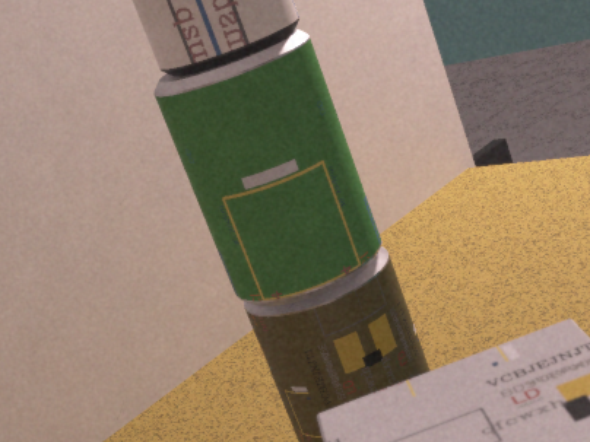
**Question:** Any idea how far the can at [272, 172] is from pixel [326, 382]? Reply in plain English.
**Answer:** The distance of the can at [272, 172] from pixel [326, 382] is about 10.4 cm.

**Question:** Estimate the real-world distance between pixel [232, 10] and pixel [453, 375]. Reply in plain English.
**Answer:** Pixel [232, 10] and pixel [453, 375] are 24.8 cm apart.

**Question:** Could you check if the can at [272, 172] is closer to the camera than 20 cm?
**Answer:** No

